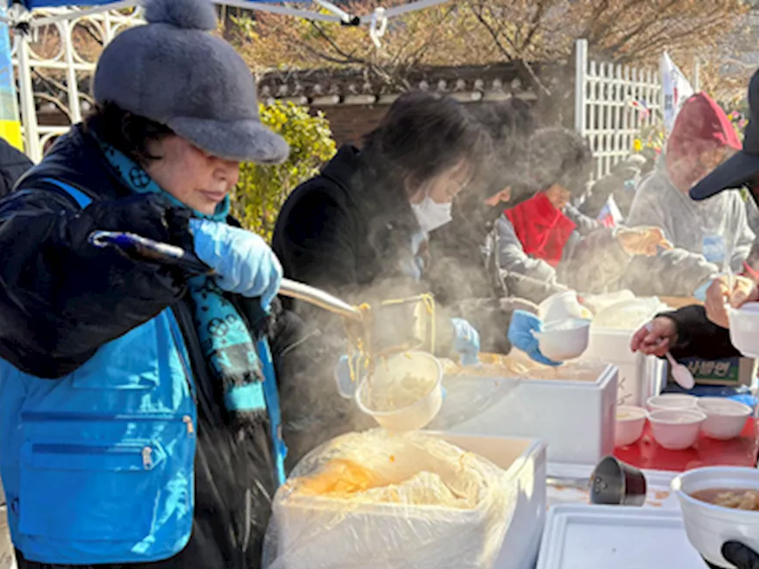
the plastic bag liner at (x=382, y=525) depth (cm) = 114
